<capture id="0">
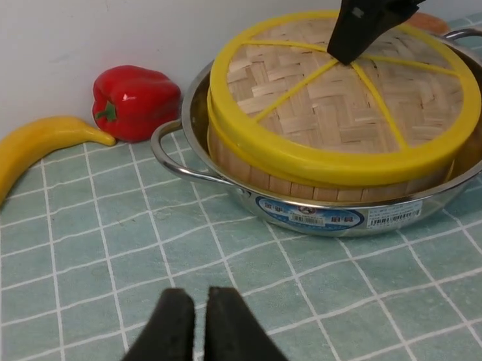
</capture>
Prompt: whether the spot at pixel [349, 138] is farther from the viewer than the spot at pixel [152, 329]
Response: Yes

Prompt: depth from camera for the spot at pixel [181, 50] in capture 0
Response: 0.637 m

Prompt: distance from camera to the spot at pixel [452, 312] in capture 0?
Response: 0.441 m

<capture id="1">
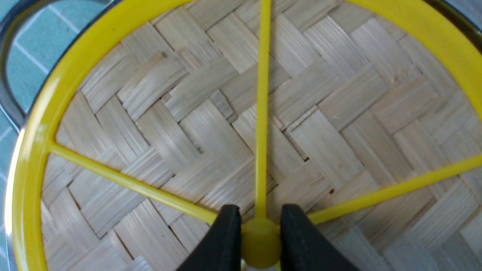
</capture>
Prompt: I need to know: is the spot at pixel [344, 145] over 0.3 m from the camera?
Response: No

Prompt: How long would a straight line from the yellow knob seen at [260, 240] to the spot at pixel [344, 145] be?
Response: 0.045 m

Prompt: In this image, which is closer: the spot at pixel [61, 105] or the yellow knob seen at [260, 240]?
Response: The yellow knob seen at [260, 240]

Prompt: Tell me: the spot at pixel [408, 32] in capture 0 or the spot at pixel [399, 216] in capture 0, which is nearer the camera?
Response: The spot at pixel [399, 216] in capture 0

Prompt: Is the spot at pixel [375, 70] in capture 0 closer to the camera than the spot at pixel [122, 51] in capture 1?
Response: No

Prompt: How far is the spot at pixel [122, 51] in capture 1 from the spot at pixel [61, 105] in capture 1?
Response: 0.032 m

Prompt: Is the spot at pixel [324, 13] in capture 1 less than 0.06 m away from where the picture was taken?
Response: No

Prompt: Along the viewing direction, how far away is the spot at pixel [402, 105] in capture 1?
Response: 0.123 m

